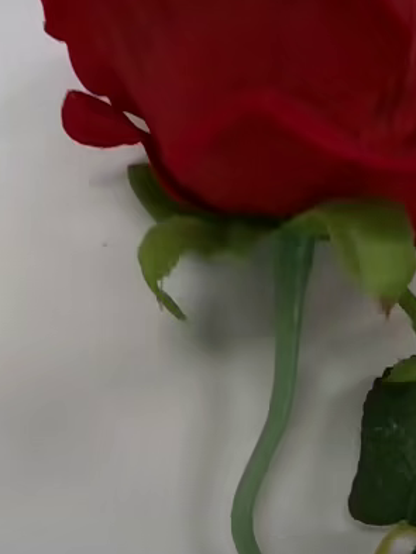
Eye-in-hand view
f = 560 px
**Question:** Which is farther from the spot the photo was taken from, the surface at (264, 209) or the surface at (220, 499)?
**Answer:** surface at (220, 499)

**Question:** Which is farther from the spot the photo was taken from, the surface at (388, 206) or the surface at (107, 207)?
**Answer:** surface at (107, 207)

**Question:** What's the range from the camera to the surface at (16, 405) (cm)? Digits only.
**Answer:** 11.4

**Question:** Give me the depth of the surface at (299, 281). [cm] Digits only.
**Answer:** 11.8

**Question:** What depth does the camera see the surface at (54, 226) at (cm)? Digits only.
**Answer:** 12.7

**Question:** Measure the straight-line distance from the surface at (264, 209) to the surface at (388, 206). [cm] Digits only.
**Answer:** 2.2

